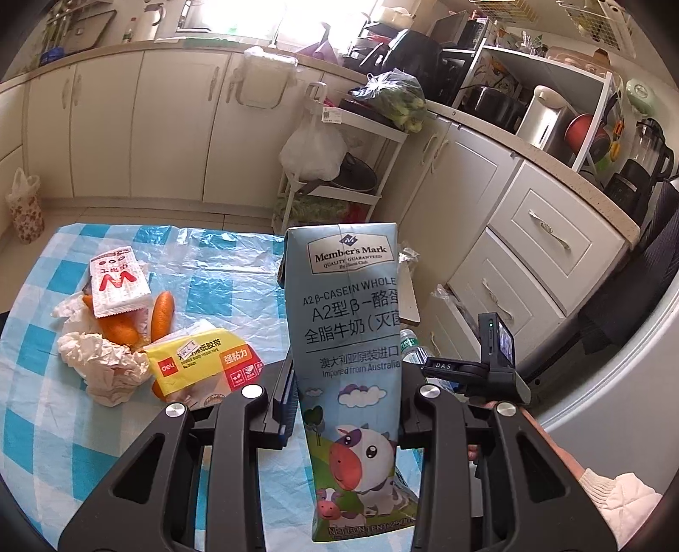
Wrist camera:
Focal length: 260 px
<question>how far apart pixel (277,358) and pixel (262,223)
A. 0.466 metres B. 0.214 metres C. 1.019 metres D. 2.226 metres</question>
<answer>C</answer>
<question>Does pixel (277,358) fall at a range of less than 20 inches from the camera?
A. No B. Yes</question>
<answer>B</answer>
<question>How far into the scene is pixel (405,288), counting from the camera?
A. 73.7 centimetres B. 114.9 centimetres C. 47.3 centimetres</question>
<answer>A</answer>
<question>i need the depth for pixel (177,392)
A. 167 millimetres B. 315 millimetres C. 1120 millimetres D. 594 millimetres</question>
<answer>A</answer>
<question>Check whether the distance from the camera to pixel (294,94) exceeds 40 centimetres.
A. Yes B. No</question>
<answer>A</answer>
